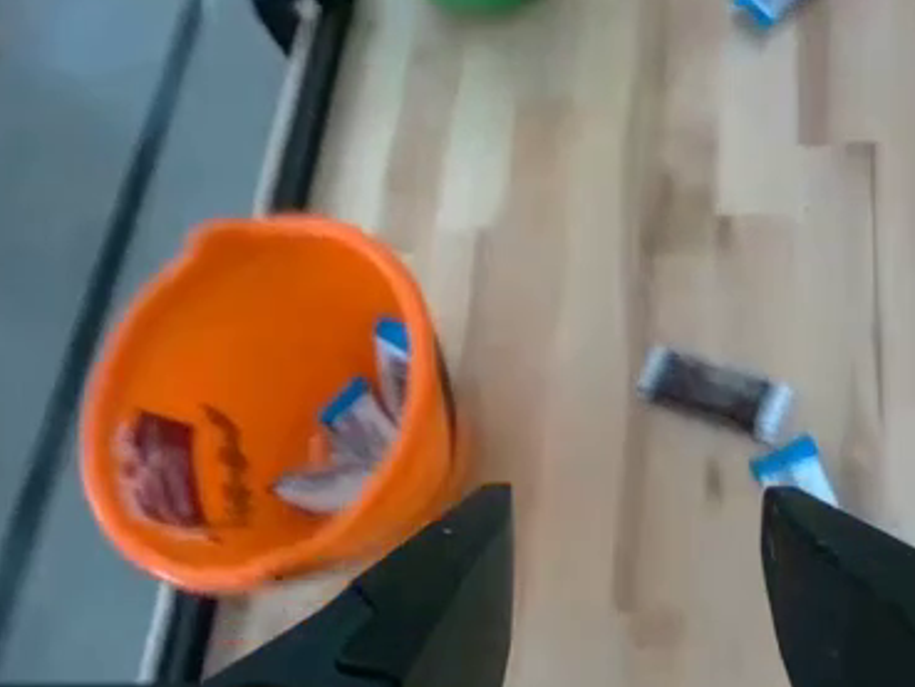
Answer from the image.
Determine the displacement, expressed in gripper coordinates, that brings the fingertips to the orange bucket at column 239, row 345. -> Left: 182 millimetres, down: 70 millimetres and forward: 301 millimetres
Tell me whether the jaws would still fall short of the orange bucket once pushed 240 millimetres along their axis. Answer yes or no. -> Yes
